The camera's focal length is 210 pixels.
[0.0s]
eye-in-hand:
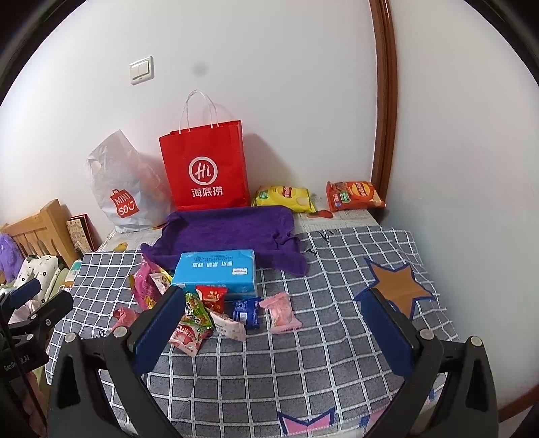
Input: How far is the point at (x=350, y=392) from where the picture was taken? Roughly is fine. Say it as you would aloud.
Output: twenty-two centimetres
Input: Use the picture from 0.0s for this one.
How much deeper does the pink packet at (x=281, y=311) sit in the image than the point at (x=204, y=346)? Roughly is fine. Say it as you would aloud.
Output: five centimetres
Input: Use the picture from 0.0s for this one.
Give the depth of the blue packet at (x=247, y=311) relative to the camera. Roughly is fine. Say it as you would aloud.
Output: thirty-four centimetres
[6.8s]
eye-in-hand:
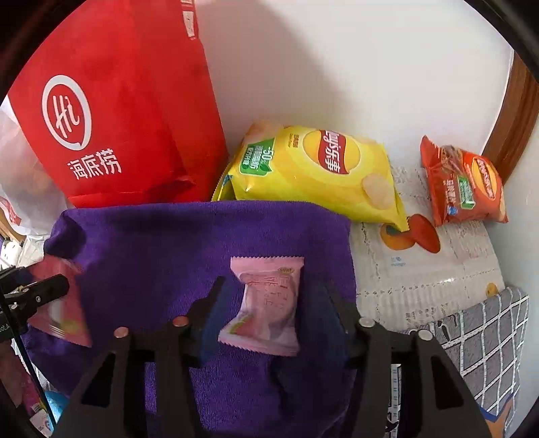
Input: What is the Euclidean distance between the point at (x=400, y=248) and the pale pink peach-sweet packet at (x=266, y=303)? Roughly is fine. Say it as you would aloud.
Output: fourteen centimetres
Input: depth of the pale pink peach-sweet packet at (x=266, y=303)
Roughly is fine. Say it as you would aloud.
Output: thirteen centimetres
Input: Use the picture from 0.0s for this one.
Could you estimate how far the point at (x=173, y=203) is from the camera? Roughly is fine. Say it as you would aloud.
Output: sixty-two centimetres
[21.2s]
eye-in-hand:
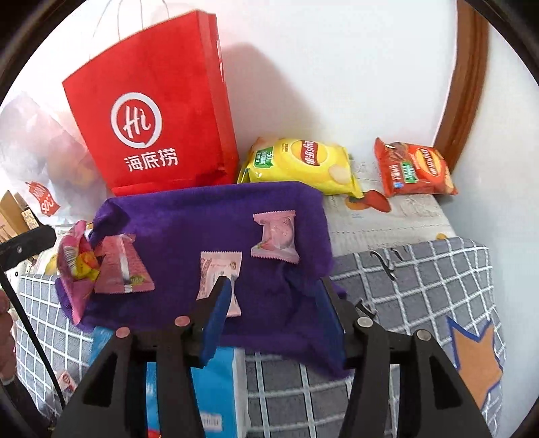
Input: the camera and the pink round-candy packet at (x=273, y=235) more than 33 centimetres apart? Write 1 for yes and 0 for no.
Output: 0
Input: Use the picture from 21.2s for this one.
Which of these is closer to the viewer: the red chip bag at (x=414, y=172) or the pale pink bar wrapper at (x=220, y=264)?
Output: the pale pink bar wrapper
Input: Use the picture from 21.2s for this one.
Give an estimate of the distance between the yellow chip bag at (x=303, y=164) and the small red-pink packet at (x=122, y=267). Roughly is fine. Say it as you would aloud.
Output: twenty-nine centimetres
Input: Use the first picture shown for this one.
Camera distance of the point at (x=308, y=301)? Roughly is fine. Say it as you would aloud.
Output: thirty-seven centimetres
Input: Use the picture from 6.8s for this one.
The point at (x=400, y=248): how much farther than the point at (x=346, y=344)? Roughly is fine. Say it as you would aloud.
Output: eleven centimetres
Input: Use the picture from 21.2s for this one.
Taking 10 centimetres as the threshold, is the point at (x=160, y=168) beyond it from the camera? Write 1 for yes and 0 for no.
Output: 1
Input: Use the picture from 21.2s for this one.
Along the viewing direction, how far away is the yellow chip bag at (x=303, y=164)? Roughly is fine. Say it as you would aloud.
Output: thirty centimetres
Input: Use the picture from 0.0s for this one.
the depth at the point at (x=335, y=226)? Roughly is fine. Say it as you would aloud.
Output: fifty-six centimetres
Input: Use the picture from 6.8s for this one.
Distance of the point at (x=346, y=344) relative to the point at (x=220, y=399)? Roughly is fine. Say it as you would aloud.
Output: eleven centimetres
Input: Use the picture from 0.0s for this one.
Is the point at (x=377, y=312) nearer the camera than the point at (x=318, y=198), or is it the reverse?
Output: the point at (x=377, y=312)
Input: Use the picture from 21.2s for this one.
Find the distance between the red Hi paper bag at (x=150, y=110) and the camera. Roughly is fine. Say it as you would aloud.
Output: nineteen centimetres
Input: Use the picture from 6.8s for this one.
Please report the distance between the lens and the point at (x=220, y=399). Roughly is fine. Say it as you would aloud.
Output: eleven centimetres
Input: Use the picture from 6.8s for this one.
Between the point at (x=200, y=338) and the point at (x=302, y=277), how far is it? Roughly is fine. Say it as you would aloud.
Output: nine centimetres
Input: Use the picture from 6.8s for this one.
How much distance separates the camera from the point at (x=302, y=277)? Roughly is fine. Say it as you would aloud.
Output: fifteen centimetres
